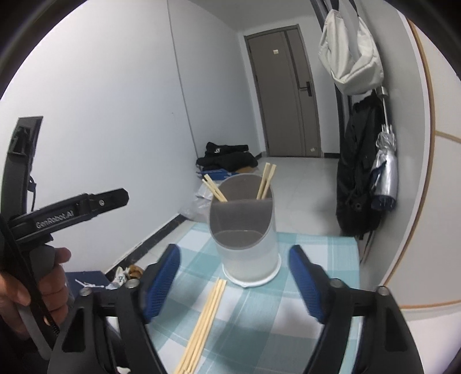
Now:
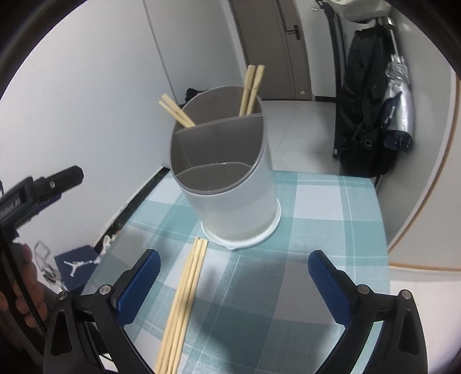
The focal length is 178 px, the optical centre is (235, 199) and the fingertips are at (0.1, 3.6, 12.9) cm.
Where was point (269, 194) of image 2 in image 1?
[273, 251]
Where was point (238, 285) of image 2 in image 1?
[247, 311]
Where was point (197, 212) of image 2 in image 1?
[222, 260]
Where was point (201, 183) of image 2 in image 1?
[229, 241]
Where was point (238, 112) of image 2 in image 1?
[256, 196]
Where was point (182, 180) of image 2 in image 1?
[217, 238]
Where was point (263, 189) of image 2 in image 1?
[269, 248]
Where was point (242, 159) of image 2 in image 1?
[257, 229]
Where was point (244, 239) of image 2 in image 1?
[254, 281]
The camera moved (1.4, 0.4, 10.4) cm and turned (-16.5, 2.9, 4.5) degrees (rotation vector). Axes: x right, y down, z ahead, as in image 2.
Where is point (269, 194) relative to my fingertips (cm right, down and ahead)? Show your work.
In image 1: (273, 251)
Lens distortion: small
With the camera's turn undone = (273, 251) rotated by (16.5, -2.9, -4.5) degrees = (264, 196)
Disparity in x = 264 - 269 = -5 px, too small to triangulate
Depth ~ 19.4 cm
Right of the camera = (x - centre x) * depth / focal length = (269 - 235) * 19.4 / 178 = 3.7 cm
Down from the camera = (y - centre y) * depth / focal length = (194 - 199) * 19.4 / 178 = -0.5 cm
From the fingertips = (right, down, depth) - fingertips = (3.7, -0.5, 19.4) - (0.1, 3.6, 12.9) = (3.6, -4.1, 6.5) cm
Would the fingertips close on that exact spot? no
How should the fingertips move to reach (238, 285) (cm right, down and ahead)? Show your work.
In image 1: (247, 311)
Lens distortion: too large to triangulate
Depth ~ 19.0 cm
Right of the camera ~ 0.4 cm
Down from the camera ~ 10.0 cm
From the fingertips = (right, down, depth) - fingertips = (0.4, 10.0, 19.0) - (0.1, 3.6, 12.9) = (0.3, 6.4, 6.1) cm
Would the fingertips close on that exact spot? no
